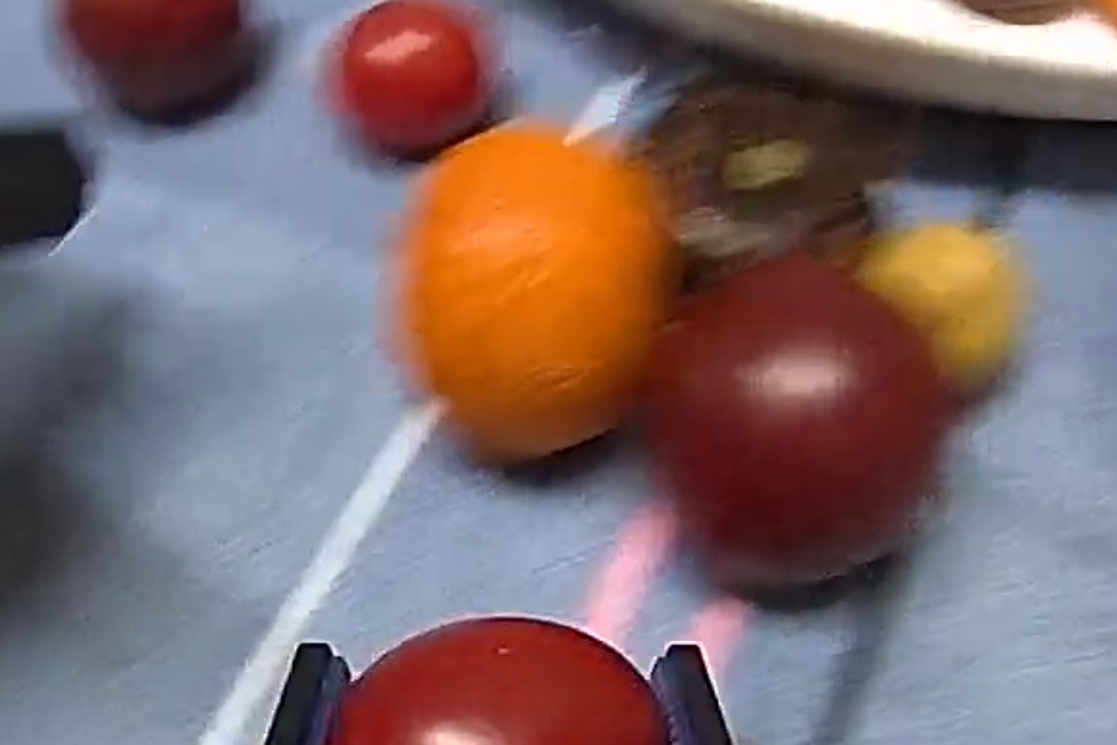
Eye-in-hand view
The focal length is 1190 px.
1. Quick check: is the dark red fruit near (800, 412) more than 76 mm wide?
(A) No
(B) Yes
A
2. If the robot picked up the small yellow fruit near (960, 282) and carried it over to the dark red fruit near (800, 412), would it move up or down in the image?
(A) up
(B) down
B
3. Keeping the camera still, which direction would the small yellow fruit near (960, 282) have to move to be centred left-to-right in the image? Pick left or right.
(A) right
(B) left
B
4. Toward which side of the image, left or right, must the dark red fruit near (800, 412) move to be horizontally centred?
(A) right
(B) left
B
